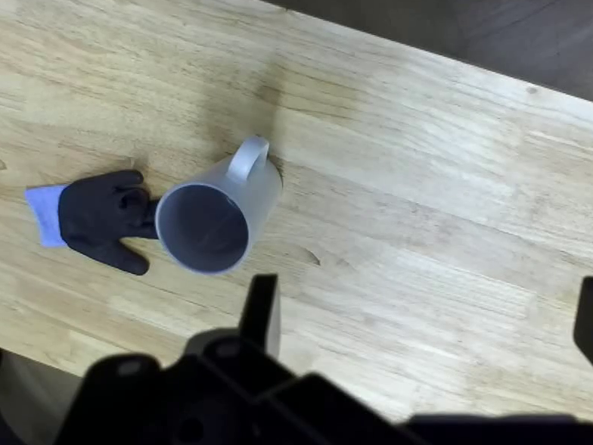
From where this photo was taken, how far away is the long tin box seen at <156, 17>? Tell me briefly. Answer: This image doesn't seem to have a long tin box in it.
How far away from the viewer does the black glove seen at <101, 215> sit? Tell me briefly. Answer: Around 62.0 centimeters.
